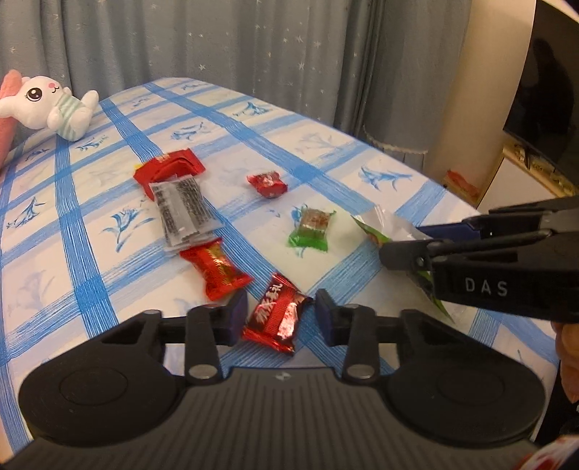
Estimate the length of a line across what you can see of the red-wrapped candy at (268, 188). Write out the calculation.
Physical span ≈ 2.3 cm
Opposite edges: (265, 173), (270, 198)
Span in pixels = √((270 − 265)² + (198 − 173)²) = 25 px
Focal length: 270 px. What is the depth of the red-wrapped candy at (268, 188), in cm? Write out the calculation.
Depth = focal length × physical span ÷ span in pixels = 270 × 2.3 ÷ 25 = 24.8 cm
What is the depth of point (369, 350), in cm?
6.9
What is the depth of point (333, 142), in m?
0.32
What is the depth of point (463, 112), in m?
1.04
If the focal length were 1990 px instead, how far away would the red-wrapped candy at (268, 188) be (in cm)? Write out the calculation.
Depth = focal length × physical span ÷ span in pixels = 1990 × 2.3 ÷ 25 = 183.1 cm
